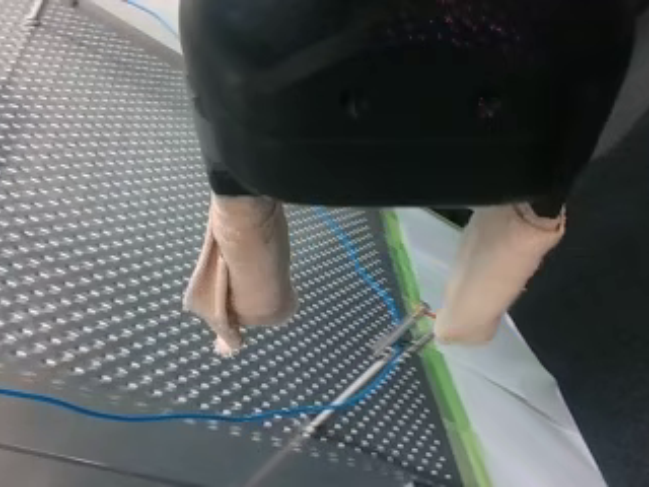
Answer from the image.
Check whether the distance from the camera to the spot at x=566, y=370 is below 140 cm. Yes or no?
Yes.
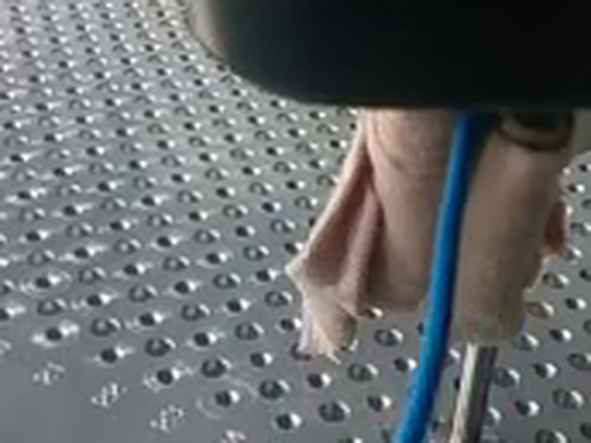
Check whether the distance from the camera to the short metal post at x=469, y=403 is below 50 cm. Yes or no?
Yes.
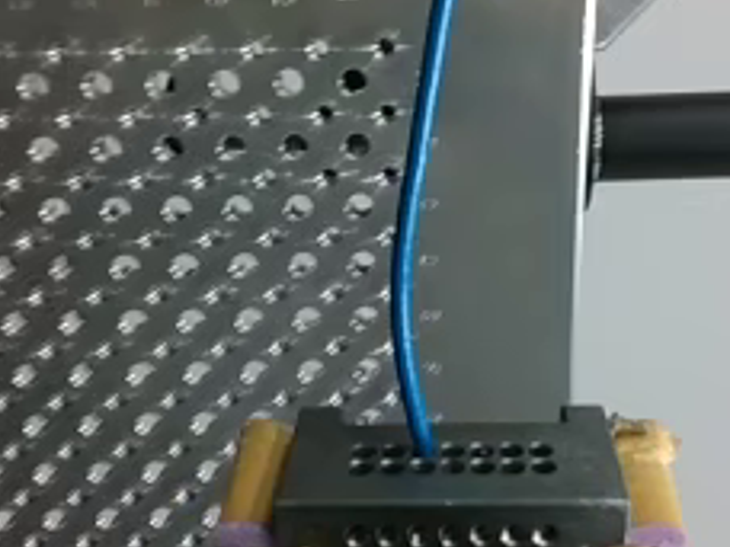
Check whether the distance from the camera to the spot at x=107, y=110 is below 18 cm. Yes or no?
No.
